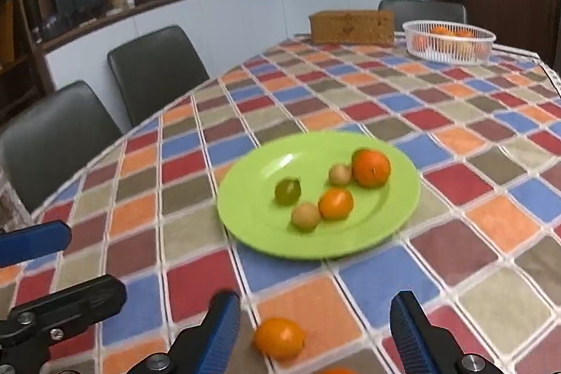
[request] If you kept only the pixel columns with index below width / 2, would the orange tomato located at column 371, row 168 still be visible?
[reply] no
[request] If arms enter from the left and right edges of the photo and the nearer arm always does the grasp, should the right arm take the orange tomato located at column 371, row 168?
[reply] yes
